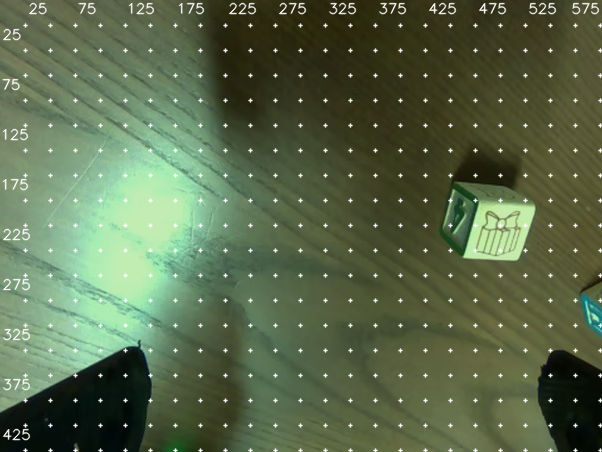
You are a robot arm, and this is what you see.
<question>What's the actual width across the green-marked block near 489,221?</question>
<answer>0.040 metres</answer>
